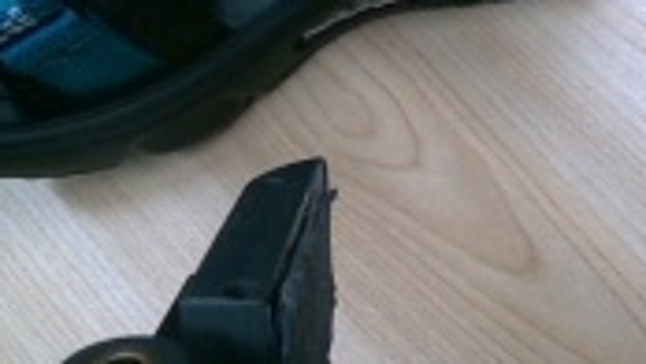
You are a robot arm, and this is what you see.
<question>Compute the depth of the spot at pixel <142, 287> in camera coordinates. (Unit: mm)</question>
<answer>201 mm.</answer>
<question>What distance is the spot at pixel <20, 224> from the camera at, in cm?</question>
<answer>It's 21.5 cm away.</answer>
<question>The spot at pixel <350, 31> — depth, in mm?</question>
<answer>Depth: 203 mm.</answer>
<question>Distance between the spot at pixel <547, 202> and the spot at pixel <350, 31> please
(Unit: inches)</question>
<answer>2.6 in</answer>
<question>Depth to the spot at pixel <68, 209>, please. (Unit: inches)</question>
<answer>It's about 8.4 in away.</answer>
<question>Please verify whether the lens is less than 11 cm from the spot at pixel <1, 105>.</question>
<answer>No</answer>
